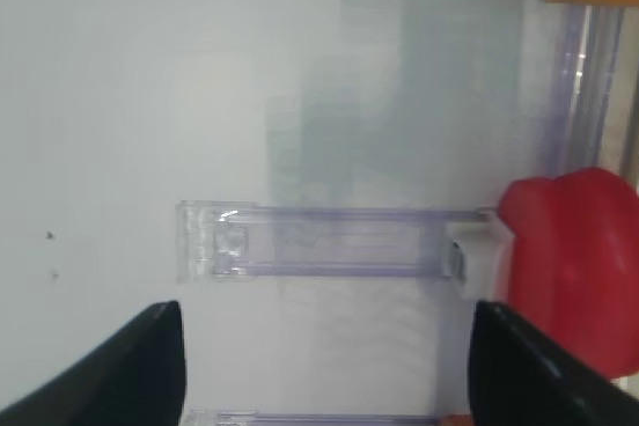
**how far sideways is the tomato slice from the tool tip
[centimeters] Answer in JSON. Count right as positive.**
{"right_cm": 8.8}

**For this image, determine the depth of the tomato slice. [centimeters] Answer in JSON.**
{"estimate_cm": 19.5}

